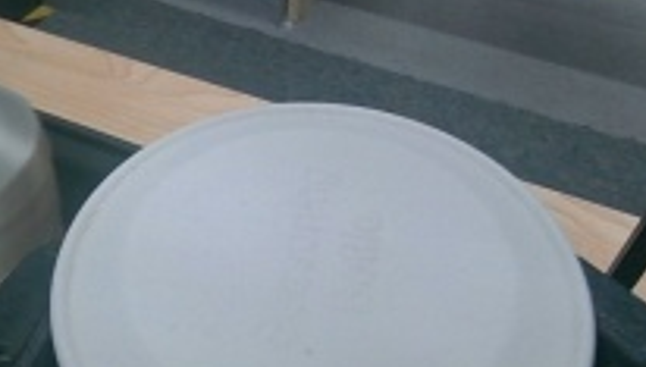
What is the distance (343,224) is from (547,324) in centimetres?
2.5

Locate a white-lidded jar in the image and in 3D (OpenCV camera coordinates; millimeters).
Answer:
(318,330), at (-1, 16, 71)

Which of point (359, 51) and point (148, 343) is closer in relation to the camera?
point (148, 343)

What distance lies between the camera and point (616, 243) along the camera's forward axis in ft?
1.305

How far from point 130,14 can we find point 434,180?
5.825ft

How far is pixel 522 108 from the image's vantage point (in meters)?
1.590

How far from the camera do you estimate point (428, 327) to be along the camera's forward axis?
73 mm

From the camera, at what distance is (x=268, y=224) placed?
0.081 meters

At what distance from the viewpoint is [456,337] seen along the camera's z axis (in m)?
0.072

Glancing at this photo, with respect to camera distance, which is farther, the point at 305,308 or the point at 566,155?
the point at 566,155

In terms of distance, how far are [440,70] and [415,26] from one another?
189 millimetres

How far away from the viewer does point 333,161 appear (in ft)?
0.292

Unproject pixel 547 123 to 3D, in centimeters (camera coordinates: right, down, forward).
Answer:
(47.5, -12.4, 155.7)

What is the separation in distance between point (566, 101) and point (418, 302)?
5.349 ft

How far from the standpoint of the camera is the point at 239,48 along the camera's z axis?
166.7 centimetres

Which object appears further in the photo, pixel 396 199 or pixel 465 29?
pixel 465 29

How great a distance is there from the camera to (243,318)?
0.072 m

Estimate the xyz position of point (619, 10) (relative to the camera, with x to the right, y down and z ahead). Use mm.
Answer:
(760, -443, 1922)
